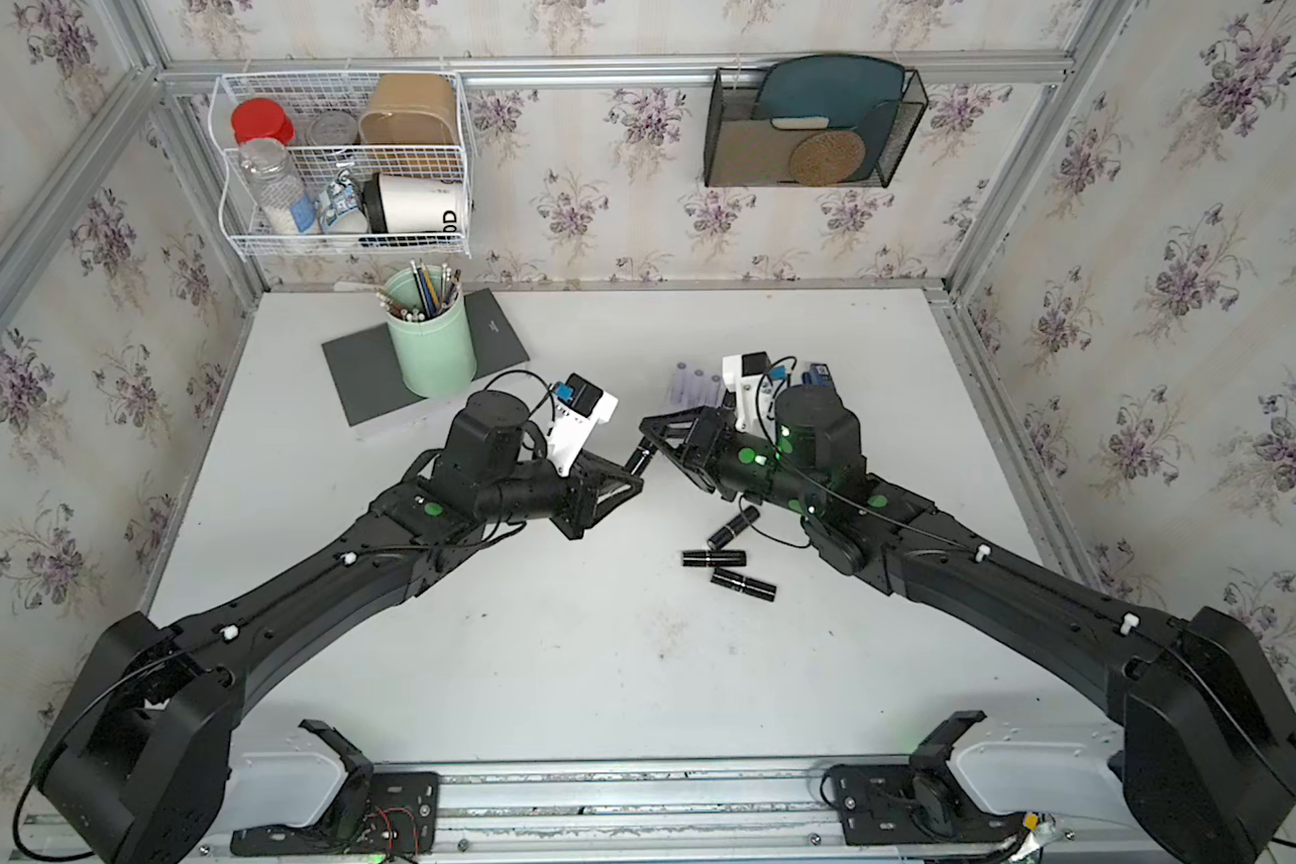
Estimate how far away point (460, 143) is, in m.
0.924
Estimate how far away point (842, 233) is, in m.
1.215
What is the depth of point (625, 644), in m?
0.862
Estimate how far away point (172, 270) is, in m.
1.039
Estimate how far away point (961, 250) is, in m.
1.224
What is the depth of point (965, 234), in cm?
120.2
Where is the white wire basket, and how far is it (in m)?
(342, 165), 0.957 m
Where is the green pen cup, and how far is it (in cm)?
(429, 318), 92.0 cm
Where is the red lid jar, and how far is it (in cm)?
(252, 118), 92.6 cm
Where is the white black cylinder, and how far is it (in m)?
(394, 204), 0.940 m
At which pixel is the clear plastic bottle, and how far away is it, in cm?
(274, 193), 92.8 cm
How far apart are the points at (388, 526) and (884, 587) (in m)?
0.401
